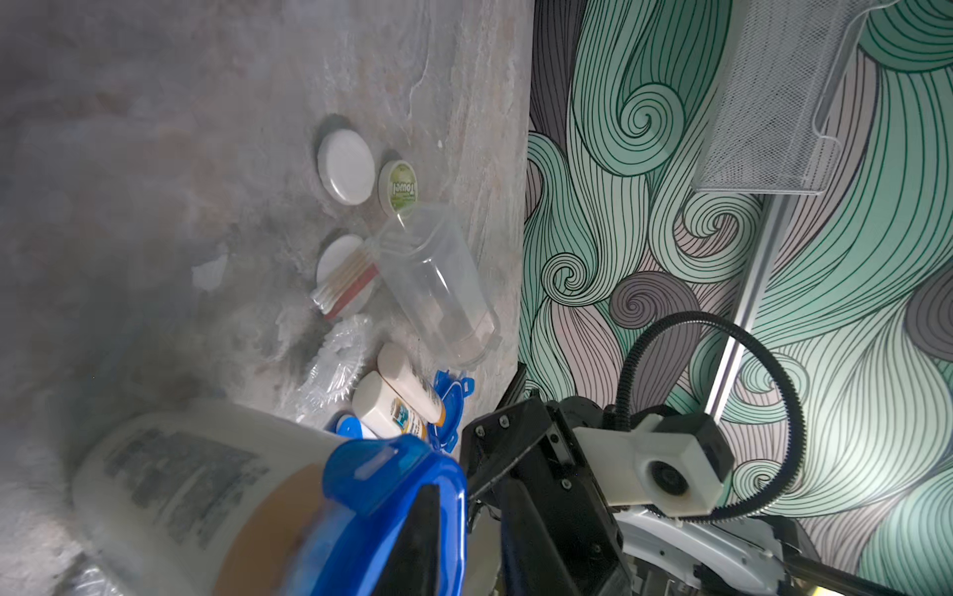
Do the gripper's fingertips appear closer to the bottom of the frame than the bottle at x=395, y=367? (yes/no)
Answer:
Yes.
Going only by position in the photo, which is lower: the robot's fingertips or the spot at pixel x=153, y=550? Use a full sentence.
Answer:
In the photo, the spot at pixel x=153, y=550 appears lower than the robot's fingertips.
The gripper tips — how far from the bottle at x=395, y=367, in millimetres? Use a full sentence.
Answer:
Right now, the bottle at x=395, y=367 is 216 millimeters from the gripper tips.
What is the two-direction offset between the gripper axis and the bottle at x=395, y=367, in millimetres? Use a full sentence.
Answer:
The alignment correction needed for the bottle at x=395, y=367 in the gripper frame is 67 millimeters left and 96 millimeters down.
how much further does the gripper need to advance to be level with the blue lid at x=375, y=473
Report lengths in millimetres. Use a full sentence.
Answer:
The fingertips would draw level with the blue lid at x=375, y=473 after a forward move of 7 millimeters.
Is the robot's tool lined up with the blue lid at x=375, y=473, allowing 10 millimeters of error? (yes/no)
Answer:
no
